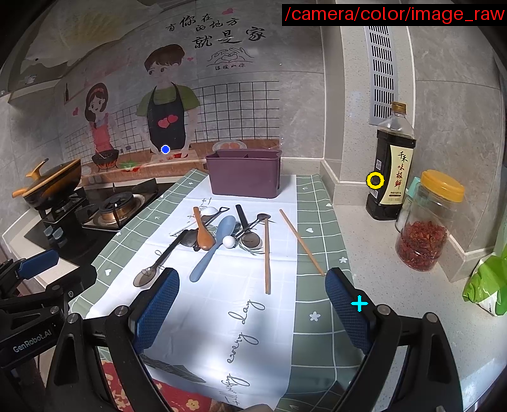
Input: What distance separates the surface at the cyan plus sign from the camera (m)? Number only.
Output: 0.072
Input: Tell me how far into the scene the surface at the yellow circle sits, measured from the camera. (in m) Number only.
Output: 0.372
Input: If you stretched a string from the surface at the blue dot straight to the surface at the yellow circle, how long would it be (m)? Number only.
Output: 0.686
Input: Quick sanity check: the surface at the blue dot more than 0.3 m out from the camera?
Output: yes
